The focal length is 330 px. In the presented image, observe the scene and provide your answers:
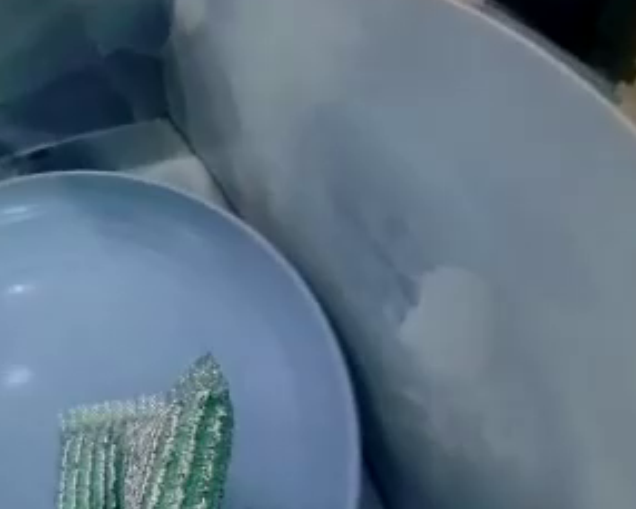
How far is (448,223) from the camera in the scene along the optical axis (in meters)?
0.090

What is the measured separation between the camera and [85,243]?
0.140 metres

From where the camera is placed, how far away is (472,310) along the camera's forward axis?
0.088 m

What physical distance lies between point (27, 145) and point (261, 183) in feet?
0.606

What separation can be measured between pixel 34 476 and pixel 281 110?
17.8 cm

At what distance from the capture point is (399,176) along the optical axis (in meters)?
0.100

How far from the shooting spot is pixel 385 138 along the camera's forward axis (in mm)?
100

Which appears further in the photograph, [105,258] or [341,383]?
[105,258]

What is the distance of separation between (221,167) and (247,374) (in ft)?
0.406

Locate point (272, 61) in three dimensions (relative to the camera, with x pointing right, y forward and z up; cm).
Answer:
(-1.2, 12.9, 7.3)

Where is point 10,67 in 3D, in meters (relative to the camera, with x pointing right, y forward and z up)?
(-0.173, 0.154, 0.138)

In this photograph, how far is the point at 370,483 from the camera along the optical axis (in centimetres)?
12.9

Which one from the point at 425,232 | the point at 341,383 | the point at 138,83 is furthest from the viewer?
the point at 138,83

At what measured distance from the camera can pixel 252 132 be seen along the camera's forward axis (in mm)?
157

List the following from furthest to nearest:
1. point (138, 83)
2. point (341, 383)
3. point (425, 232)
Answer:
1. point (138, 83)
2. point (341, 383)
3. point (425, 232)

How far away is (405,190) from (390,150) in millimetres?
11

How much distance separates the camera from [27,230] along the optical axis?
13.0 centimetres

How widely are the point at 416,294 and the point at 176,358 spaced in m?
0.095

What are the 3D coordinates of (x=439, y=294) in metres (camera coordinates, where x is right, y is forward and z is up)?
(0.032, 0.096, -0.009)

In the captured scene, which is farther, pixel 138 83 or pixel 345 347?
pixel 138 83

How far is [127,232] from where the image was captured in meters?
0.146

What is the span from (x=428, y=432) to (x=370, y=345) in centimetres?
3.5

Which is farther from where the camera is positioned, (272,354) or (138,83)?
(138,83)
